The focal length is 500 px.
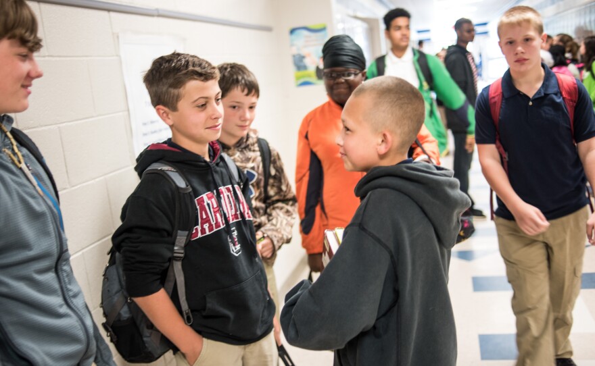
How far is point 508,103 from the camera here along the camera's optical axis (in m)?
2.10

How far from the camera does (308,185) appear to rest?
7.36ft

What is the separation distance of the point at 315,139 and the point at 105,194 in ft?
2.97

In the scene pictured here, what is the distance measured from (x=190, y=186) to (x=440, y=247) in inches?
28.8

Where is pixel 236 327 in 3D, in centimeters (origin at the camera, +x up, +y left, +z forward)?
(-46, 19, 156)

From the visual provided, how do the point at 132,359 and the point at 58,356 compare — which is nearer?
the point at 58,356

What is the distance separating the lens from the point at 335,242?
1.32 m

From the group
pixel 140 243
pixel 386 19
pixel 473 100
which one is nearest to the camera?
pixel 140 243

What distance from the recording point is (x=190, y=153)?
1.52 metres

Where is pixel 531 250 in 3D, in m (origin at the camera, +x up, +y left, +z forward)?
(-0.29, -1.01, 2.15)

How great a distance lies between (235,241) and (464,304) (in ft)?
7.17

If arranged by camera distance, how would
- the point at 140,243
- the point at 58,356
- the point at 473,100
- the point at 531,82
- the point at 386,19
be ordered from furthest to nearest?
the point at 473,100, the point at 386,19, the point at 531,82, the point at 140,243, the point at 58,356

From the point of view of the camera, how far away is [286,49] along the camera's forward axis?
397 cm

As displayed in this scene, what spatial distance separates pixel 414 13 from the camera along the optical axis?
1916 cm

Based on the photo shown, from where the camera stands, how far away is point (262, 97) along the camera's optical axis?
11.4ft

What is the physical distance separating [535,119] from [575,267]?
0.68 metres

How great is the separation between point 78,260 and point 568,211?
1.94 meters

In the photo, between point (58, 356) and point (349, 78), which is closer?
point (58, 356)

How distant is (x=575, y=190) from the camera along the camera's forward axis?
2109 millimetres

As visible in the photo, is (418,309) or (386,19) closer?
(418,309)

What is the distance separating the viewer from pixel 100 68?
1.81m

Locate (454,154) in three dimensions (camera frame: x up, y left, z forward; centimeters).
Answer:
(27, -151, 478)

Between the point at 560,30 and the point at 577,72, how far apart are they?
665 centimetres
